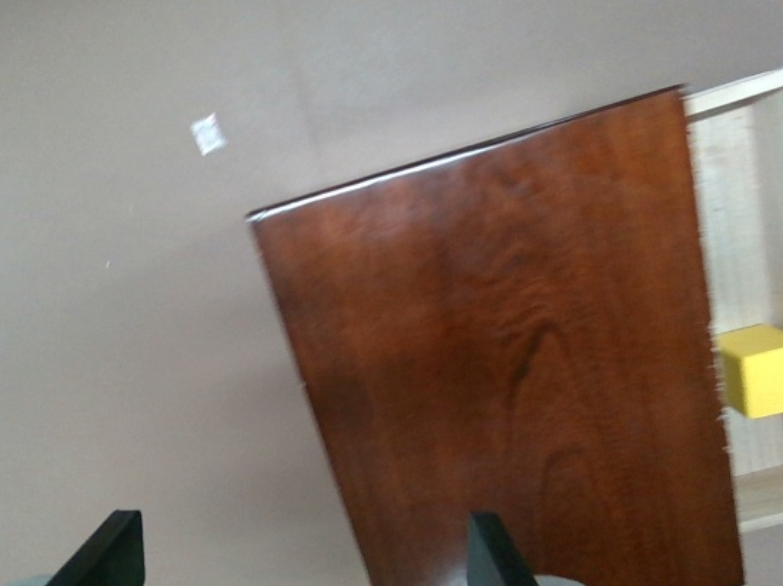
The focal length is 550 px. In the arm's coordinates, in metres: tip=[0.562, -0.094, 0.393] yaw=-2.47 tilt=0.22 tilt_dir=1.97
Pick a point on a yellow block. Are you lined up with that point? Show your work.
Yellow block: at (756, 352)
Spot straight below the gripper: (342, 332)
Gap right in the image ≈ 0.289 m
Gap up in the image ≈ -0.032 m
Image right, in the arm's axes = (cos(yaw), sin(yaw)) = (cos(-2.47), sin(-2.47)) = (-0.783, -0.622)
Image up, in the arm's axes = (-sin(yaw), cos(yaw)) = (0.622, -0.783)
Move = gap right × image right + gap up × image up = 0.289 × (-0.783, -0.622) + (-0.032) × (0.622, -0.783) = (-0.246, -0.155) m
Goal = tip + move = (0.562, -0.094) + (-0.246, -0.155) = (0.316, -0.249) m
Distance to move = √((-0.246)² + (-0.155)²) = 0.291 m
Lined up (within 0.02 m)? 0.291 ≥ 0.02, so no
